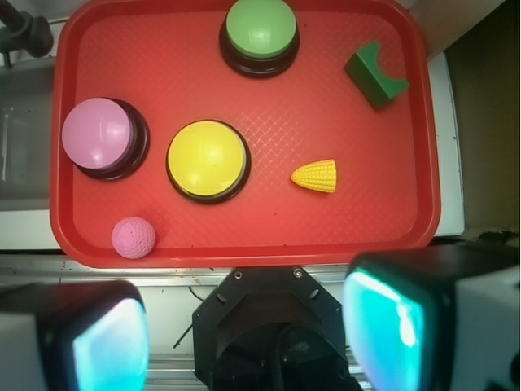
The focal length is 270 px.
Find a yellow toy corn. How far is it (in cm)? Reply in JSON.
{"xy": [315, 175], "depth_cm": 26.6}
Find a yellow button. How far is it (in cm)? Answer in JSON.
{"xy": [208, 159], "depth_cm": 25.3}
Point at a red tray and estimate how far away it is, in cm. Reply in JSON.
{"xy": [244, 244], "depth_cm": 28.6}
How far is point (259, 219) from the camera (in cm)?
28.8
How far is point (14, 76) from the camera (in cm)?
29.7
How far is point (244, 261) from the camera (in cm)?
27.2
